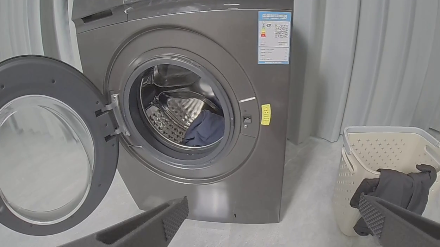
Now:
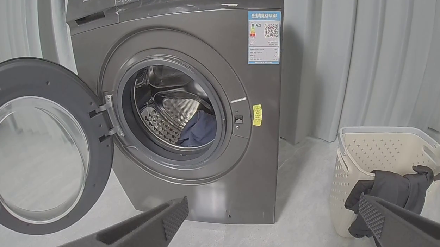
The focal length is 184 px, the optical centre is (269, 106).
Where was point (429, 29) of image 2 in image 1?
[430, 30]
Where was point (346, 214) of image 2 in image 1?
[351, 212]
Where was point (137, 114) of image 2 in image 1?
[143, 113]
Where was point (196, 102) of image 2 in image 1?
[201, 101]
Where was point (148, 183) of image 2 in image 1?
[153, 182]
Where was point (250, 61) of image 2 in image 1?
[260, 60]
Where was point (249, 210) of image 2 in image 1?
[254, 209]
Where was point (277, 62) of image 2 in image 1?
[286, 62]
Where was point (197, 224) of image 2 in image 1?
[201, 224]
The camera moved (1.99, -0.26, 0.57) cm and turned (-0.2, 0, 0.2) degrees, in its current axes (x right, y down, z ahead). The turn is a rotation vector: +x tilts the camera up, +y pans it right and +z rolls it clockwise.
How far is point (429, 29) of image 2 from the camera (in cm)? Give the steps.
Same point in image 1: (430, 30)
Lens distortion: too large to triangulate
Estimated depth ~ 86.1 cm
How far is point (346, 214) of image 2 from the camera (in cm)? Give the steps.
Same point in image 1: (351, 212)
Lens distortion: too large to triangulate
Estimated depth ~ 51.5 cm
